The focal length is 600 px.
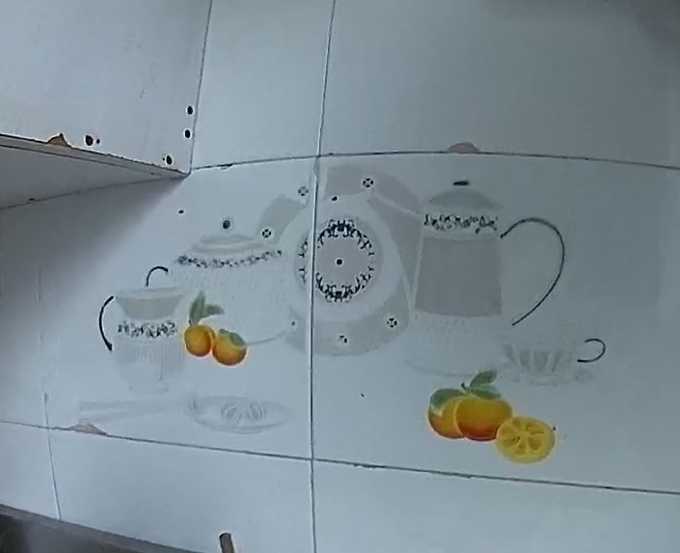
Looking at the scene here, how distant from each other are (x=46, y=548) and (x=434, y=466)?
47.8 centimetres

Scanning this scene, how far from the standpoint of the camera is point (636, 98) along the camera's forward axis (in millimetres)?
401

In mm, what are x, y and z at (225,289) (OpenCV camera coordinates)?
(-100, 8, 514)

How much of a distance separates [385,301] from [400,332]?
0.089 feet

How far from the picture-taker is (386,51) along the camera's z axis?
1.539ft

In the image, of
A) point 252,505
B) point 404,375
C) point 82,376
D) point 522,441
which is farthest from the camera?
point 82,376

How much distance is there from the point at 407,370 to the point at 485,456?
9.2 cm

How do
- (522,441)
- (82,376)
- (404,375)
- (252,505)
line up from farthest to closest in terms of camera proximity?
(82,376), (252,505), (404,375), (522,441)

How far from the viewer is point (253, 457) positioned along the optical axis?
1.657ft

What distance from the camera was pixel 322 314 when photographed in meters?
0.482

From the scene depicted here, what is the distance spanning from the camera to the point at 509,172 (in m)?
0.433

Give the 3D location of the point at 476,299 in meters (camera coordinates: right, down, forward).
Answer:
(0.102, 0.016, 0.439)

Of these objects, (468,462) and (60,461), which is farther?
(60,461)

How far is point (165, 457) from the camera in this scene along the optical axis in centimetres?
53.9

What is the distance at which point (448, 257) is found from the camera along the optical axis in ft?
1.468

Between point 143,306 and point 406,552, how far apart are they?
330mm

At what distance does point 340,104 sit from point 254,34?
0.388 ft

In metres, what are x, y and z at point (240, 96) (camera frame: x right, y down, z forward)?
(-0.092, -0.164, 0.513)

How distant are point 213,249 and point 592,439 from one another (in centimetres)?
35.3

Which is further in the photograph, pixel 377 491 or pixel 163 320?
pixel 163 320

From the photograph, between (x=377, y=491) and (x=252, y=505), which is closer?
(x=377, y=491)

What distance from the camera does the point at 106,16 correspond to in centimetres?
40.6

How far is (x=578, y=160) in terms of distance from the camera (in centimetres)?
41.5
